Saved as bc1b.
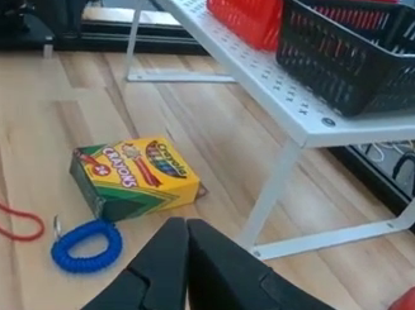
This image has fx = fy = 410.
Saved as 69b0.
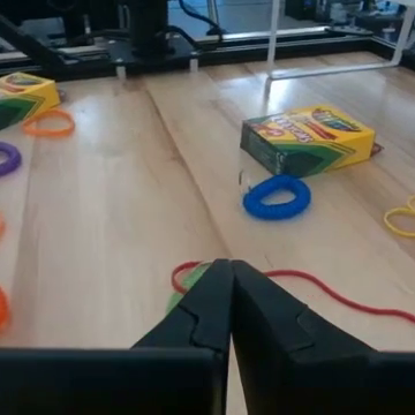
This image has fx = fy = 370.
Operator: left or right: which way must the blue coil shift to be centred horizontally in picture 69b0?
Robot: left
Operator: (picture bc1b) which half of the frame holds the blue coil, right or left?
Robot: left
